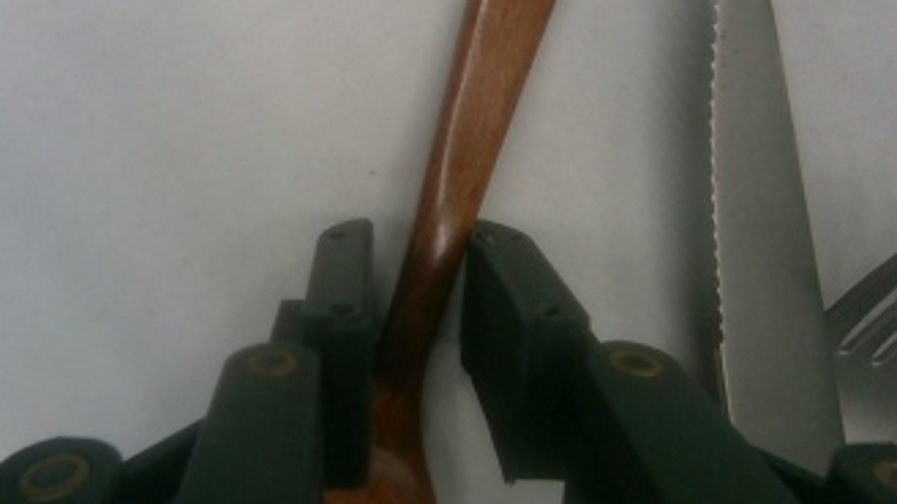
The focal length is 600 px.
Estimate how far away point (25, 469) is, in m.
0.055
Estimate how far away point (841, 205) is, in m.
0.105
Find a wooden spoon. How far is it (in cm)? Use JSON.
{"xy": [470, 156], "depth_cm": 10.1}
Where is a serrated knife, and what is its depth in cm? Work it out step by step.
Pixel: (759, 254)
Endpoints: (712, 196), (801, 181)
Size in pixels = √((801 − 712)² + (196 − 181)²) = 90 px
True size ≈ 1.5 cm
Distance = focal length × true size / size in pixels = 600 × 1.5 / 90 = 10.0 cm
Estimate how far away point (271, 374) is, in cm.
6.5
